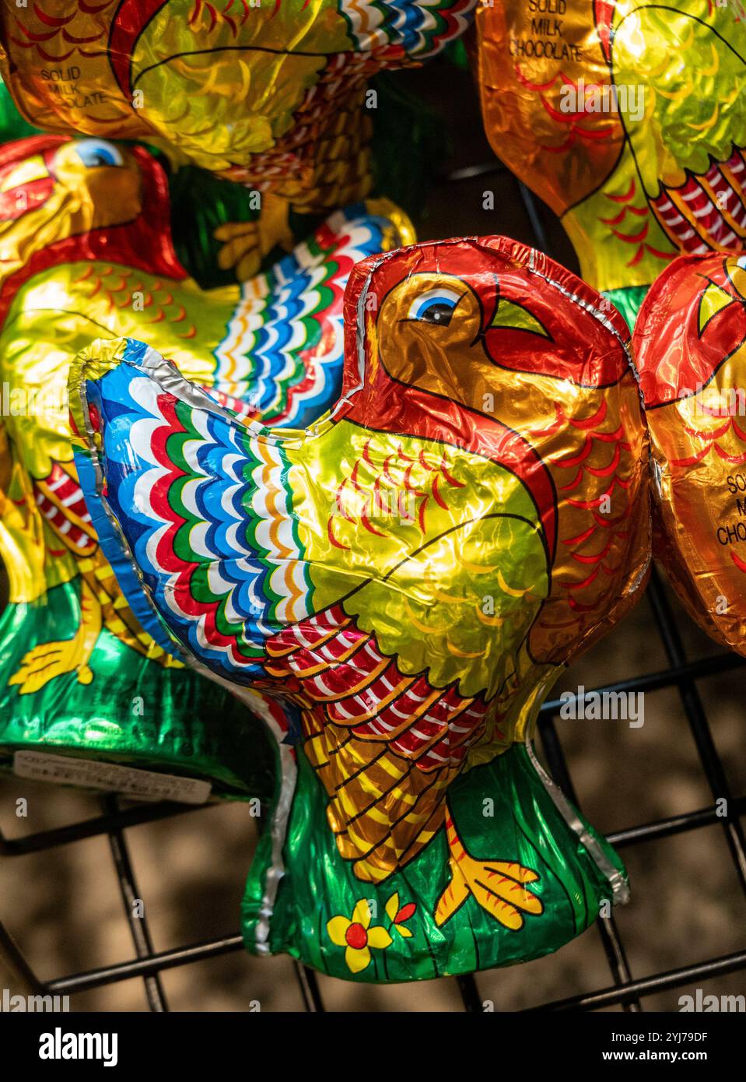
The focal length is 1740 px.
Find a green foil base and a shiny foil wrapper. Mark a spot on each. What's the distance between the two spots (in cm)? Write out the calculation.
Green foil base: pixel (471, 932), depth ≈ 24.1 cm
Shiny foil wrapper: pixel (394, 594), depth ≈ 22.7 cm
Gap in the image plane ≈ 4.9 cm
Depth gap = 24.1 − 22.7 = 1.4 cm
Total distance = √(gap in the image plane² + depth gap²) = √(4.9² + 1.4²) = 5.1 cm
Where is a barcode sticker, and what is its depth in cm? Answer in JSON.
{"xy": [110, 778], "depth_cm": 26.3}
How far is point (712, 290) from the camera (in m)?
0.239
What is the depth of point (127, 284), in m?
0.259
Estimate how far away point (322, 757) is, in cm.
24.1
